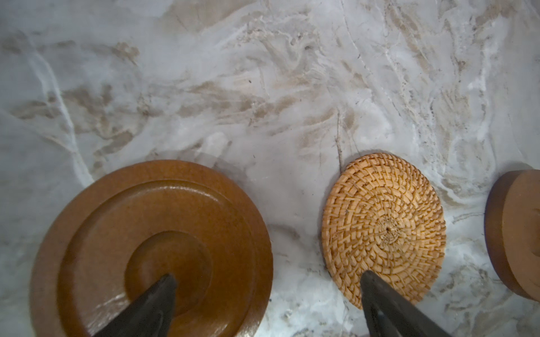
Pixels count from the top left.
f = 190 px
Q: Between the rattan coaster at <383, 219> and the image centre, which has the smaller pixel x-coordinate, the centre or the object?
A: the centre
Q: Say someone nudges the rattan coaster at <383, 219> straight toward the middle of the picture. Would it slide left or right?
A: left
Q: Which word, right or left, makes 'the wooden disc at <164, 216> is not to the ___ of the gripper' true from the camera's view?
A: right
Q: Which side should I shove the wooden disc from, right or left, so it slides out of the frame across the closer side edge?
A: right
